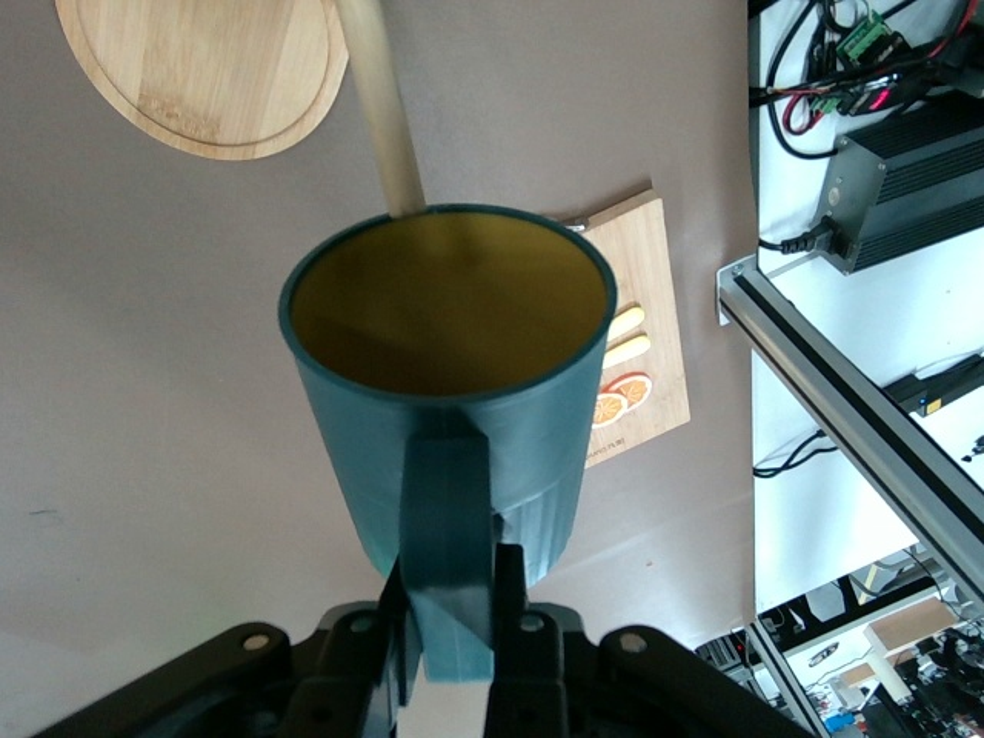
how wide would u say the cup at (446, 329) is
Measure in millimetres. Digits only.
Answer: 69
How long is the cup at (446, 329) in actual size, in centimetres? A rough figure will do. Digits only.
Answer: 11
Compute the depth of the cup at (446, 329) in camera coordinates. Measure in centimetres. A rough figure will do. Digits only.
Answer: 20
